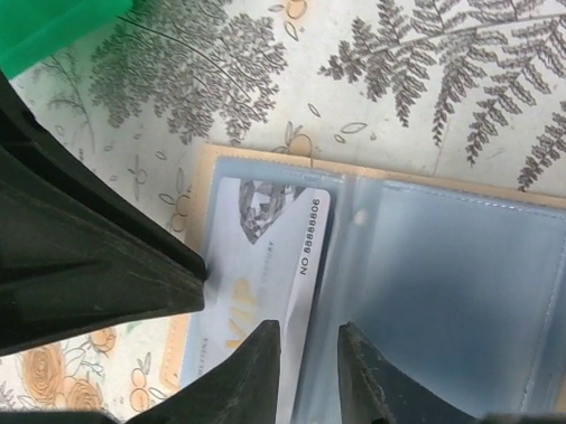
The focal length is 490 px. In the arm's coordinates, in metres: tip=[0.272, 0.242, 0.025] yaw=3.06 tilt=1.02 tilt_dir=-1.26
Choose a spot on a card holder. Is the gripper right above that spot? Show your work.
Card holder: pixel (458, 267)
Where the gripper would land: (341, 328)
Gap right in the picture: about 0.040 m
Gap up in the picture: about 0.020 m
Picture right, in the arm's axes = (cos(yaw), sin(yaw)) = (cos(3.06), sin(3.06)) = (-0.997, 0.082)
Picture up, in the arm's axes = (-sin(yaw), cos(yaw)) = (-0.082, -0.997)
Move = gap right * picture right + gap up * picture up = 0.040 * (-0.997, 0.082) + 0.020 * (-0.082, -0.997) = (-0.042, -0.017) m
Goal = tip + move = (0.272, 0.242) + (-0.042, -0.017) = (0.230, 0.225) m
Length of the move = sqrt((-0.042)^2 + (-0.017)^2) = 0.045 m
Lined up (within 0.02 m)? 0.045 >= 0.02, so no
